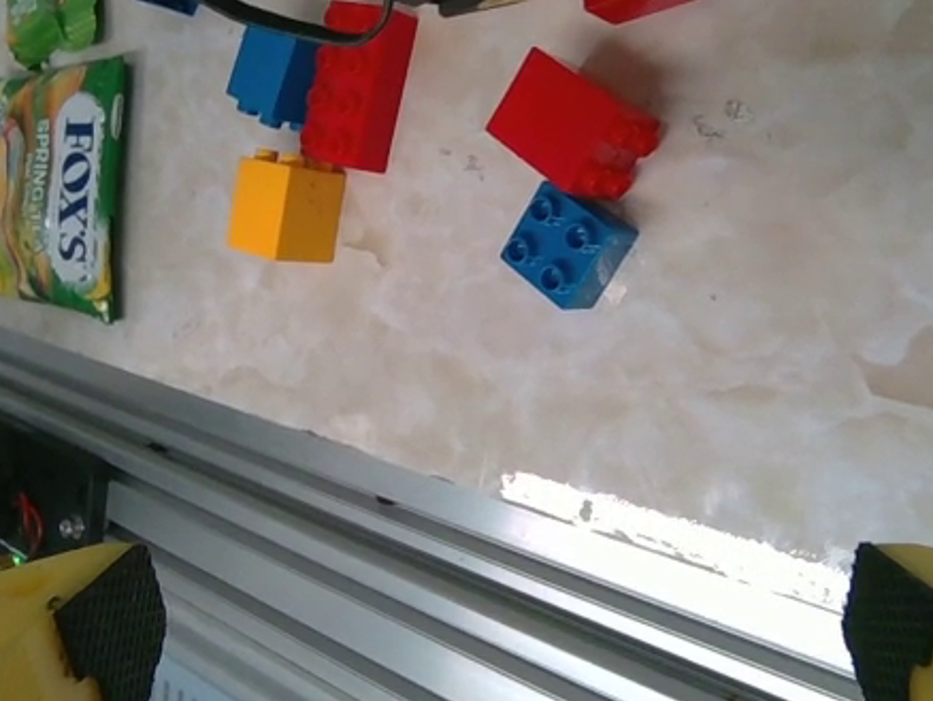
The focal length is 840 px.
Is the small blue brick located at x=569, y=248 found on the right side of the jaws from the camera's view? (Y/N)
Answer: Y.
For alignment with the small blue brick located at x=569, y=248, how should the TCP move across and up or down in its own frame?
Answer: Right by 22 mm and down by 38 mm.
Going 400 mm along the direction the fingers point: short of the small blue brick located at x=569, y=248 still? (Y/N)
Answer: N.
